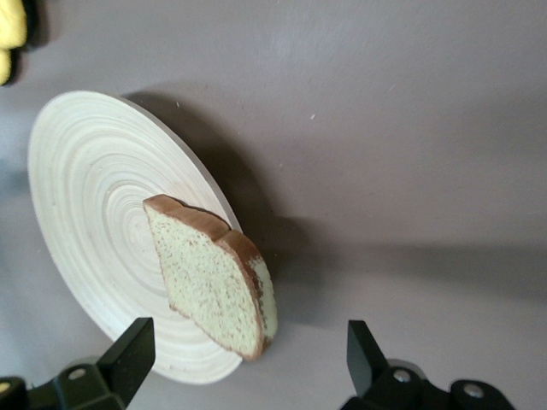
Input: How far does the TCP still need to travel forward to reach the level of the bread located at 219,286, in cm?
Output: 7.5 centimetres
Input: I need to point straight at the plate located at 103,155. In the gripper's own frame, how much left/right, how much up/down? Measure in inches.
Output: left: 5.9 inches, up: 3.5 inches
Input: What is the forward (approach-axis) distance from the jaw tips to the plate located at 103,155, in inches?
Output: 6.3 inches
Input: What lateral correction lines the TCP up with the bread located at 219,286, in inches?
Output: left: 1.2 inches
